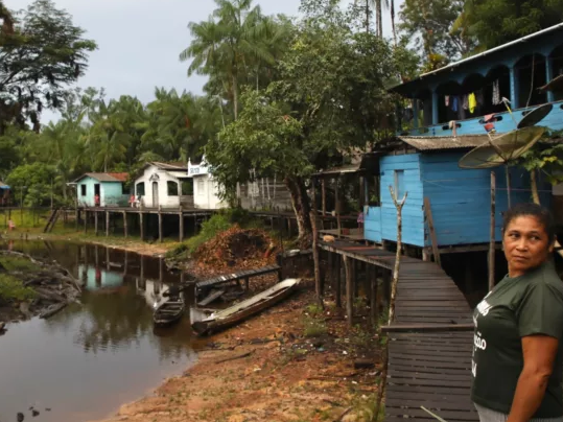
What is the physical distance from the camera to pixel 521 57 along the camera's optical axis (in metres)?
16.2

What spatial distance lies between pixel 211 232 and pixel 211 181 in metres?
6.10

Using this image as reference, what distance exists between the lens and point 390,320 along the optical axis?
878 cm

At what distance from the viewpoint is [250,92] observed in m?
19.5

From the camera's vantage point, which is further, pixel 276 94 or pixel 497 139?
pixel 276 94

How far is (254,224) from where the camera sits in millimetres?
27683

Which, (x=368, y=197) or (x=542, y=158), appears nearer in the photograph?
(x=542, y=158)

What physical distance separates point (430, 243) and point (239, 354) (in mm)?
5647

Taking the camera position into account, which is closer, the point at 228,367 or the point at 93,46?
the point at 228,367

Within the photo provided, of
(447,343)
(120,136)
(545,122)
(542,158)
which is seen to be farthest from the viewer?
(120,136)

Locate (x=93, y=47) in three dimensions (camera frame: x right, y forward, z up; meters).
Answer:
(-8.58, 23.53, 7.46)

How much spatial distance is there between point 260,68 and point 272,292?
1720cm

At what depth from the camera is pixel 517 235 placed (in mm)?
2777

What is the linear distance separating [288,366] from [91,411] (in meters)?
4.48

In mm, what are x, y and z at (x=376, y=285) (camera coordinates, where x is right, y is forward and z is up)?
(2534, 14480, -1987)

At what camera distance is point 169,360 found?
14.5 meters

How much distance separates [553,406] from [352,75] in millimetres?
17184

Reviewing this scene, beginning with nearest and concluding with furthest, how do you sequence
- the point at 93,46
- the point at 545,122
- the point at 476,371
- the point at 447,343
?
the point at 476,371 → the point at 447,343 → the point at 545,122 → the point at 93,46

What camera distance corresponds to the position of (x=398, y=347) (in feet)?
25.6

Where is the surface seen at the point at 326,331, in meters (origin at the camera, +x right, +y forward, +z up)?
(1.20, 14.60, -3.25)

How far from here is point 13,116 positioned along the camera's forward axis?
2278 centimetres

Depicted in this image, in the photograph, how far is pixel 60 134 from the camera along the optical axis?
49.8 metres

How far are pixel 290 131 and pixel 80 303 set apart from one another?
11.0 metres
